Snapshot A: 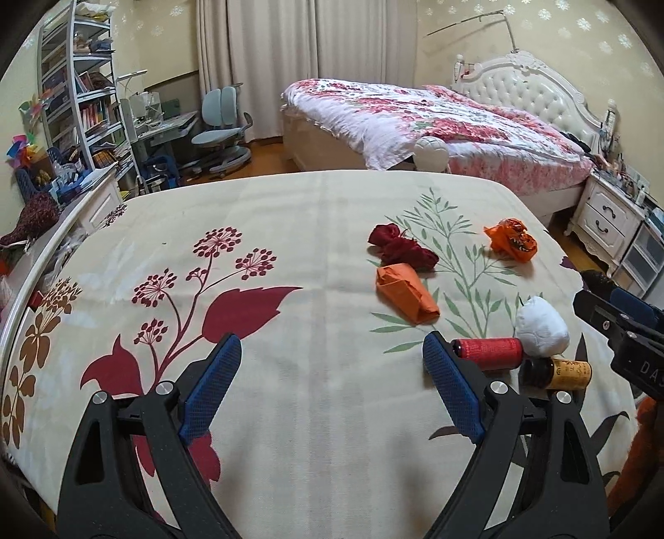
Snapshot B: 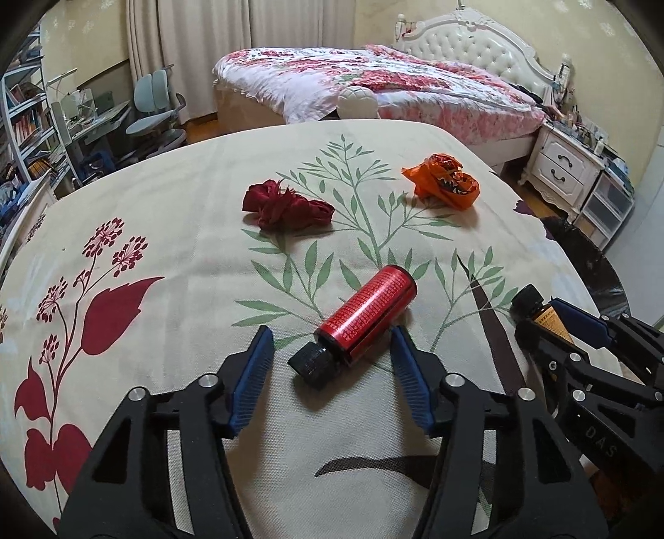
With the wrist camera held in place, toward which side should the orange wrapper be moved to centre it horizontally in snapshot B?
left

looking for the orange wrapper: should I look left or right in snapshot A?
right

